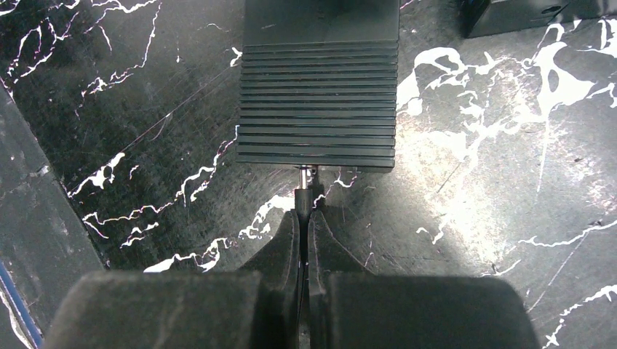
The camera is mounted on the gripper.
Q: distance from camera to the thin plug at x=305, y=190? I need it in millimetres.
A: That's 137 mm.
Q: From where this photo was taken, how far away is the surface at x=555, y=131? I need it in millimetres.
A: Close to 138 mm.
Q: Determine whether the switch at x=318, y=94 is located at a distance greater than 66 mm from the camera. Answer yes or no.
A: Yes
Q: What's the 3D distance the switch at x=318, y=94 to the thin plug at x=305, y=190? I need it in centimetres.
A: They're about 4.1 cm apart.
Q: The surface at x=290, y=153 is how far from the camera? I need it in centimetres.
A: The depth is 12.9 cm.
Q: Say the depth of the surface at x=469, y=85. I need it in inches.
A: I'd say 5.7 in.
